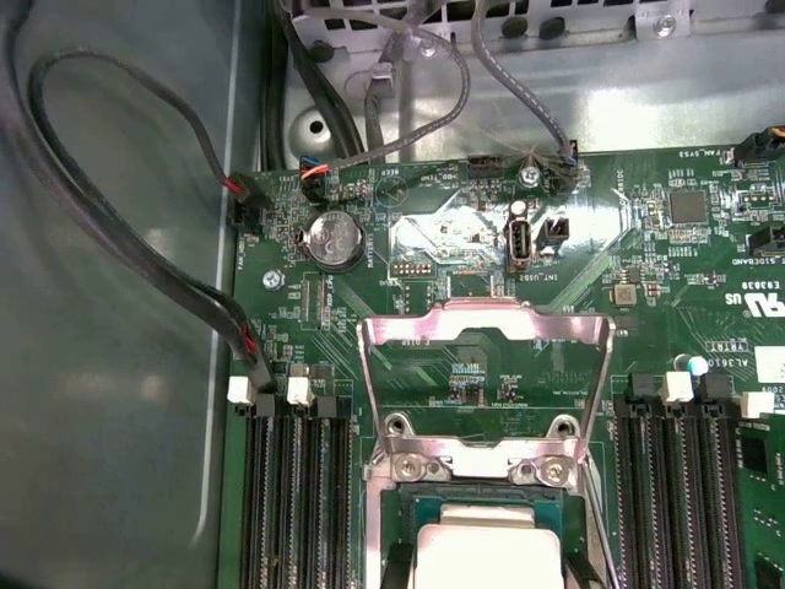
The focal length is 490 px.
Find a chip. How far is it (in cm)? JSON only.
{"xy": [688, 205], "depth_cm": 16.4}
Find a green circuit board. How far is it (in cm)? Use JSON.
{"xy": [653, 257], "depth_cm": 16.3}
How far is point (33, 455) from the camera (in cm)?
10.0
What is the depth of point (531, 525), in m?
0.148
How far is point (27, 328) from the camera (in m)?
0.099
